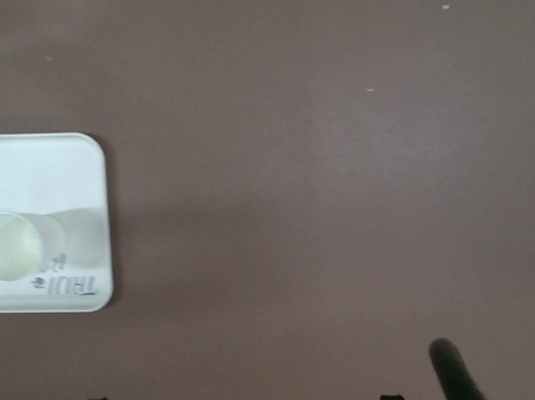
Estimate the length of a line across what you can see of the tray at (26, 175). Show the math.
Actual size ≈ 22.3 cm
Edge pixels: (1, 135), (3, 312)
Size in pixels = sqrt((3 - 1)^2 + (312 - 135)^2) = 177 px
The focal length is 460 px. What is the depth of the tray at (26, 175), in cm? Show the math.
Distance from the camera = focal length * actual size / size in pixels = 460 * 22.3 / 177 = 58.0 cm
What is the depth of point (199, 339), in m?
0.583
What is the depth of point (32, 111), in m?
0.549
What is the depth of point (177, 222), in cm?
56.4
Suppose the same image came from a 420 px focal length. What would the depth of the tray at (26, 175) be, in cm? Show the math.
Distance from the camera = focal length * actual size / size in pixels = 420 * 22.3 / 177 = 52.9 cm
